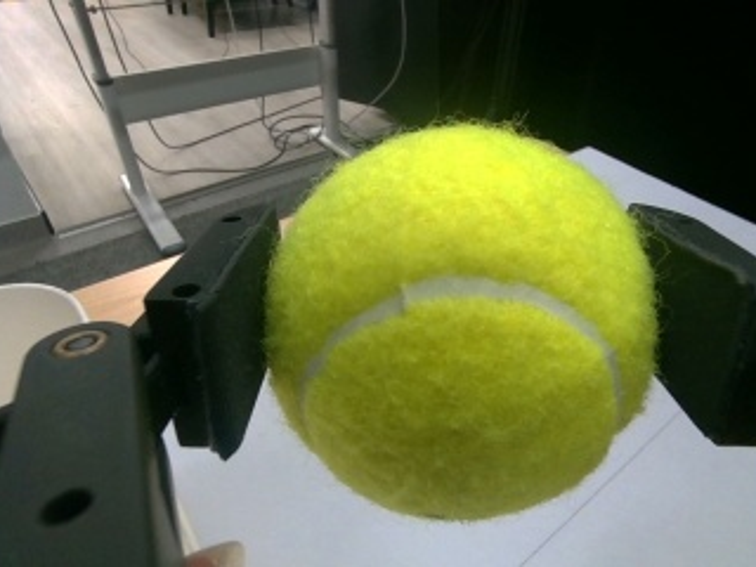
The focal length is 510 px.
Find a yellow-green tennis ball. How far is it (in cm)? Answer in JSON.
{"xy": [461, 313], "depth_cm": 7.3}
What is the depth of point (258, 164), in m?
2.021
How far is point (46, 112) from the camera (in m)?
2.281
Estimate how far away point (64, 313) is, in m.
0.204
